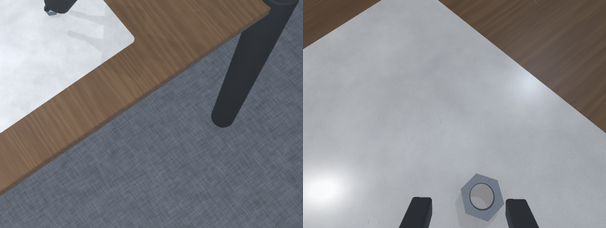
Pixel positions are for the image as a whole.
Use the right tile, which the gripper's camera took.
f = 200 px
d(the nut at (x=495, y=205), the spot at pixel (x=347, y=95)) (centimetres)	16.1
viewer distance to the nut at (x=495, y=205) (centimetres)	13.0
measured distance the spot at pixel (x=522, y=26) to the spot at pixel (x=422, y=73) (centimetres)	11.3
